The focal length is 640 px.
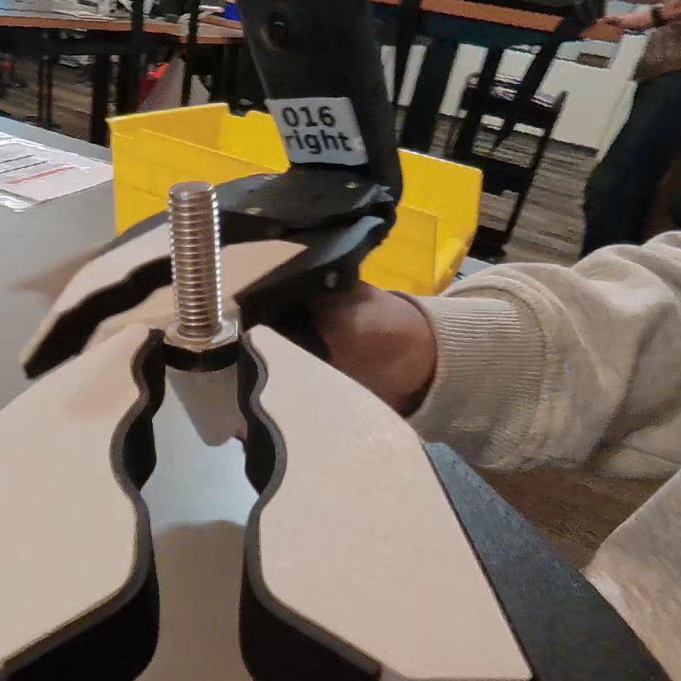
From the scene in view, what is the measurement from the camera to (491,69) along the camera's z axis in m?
2.654

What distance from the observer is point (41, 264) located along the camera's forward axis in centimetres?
48.6

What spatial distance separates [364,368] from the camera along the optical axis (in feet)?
0.882

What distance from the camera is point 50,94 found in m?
3.518

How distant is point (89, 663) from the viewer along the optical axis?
0.204 feet

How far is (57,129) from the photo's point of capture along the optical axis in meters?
3.715

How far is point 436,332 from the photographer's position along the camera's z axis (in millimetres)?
297

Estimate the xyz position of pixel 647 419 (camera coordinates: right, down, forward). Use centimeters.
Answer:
(14.6, 4.2, 35.9)

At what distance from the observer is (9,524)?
0.072m

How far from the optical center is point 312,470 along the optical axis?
0.089 metres

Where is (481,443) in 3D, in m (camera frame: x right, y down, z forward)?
(0.062, 0.051, 0.326)
